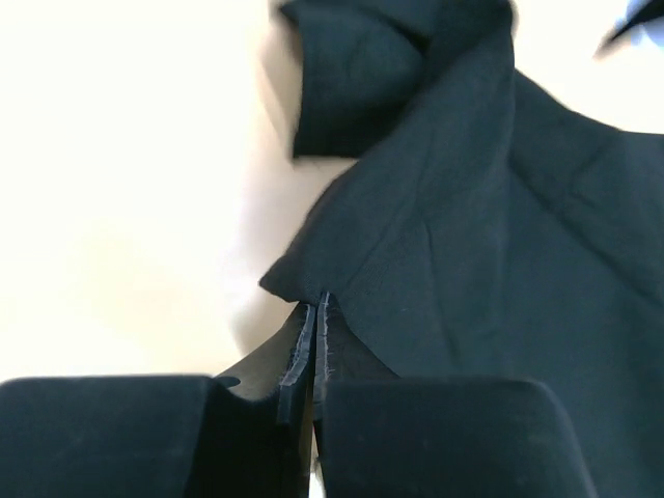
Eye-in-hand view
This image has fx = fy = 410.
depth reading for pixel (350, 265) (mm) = 257
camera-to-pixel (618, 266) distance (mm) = 329
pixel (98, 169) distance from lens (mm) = 256
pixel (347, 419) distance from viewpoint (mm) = 32
